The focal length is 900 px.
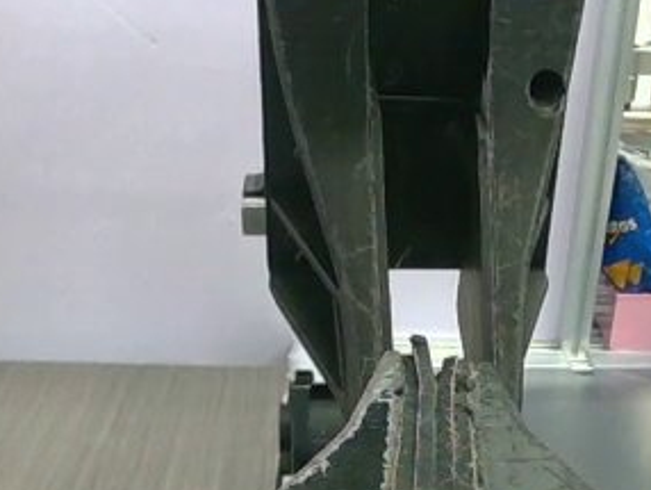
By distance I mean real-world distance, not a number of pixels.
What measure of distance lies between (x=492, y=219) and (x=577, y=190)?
2.394 ft

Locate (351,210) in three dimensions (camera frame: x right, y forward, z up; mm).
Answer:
(6, 180, 7)

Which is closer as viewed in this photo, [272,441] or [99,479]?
[99,479]

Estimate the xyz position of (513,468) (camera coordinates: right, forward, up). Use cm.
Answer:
(2.0, 9.3, -2.4)

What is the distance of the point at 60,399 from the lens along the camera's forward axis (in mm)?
856

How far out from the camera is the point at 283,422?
1.993ft

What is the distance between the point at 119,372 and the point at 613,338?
505 millimetres

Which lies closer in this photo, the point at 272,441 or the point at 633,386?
the point at 272,441

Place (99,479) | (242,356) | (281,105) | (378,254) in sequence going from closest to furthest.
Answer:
1. (378,254)
2. (281,105)
3. (99,479)
4. (242,356)

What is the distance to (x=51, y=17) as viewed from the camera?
0.815m

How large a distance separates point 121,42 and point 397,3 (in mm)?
664

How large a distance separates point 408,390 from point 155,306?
0.813m

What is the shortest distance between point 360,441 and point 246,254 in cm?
79.6

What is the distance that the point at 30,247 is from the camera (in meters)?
0.894

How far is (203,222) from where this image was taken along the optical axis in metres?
0.885

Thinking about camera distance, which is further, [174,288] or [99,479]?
[174,288]

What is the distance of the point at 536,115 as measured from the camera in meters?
0.184

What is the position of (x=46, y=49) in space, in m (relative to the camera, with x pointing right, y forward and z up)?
(-0.239, 0.825, 0.170)

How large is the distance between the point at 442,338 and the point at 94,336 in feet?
1.151

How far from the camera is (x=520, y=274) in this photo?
17.6 centimetres

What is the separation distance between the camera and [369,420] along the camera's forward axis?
0.364ft

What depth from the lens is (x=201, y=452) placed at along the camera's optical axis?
2.551 feet

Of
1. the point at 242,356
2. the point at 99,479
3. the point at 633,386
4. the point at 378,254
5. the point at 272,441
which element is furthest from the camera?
the point at 242,356
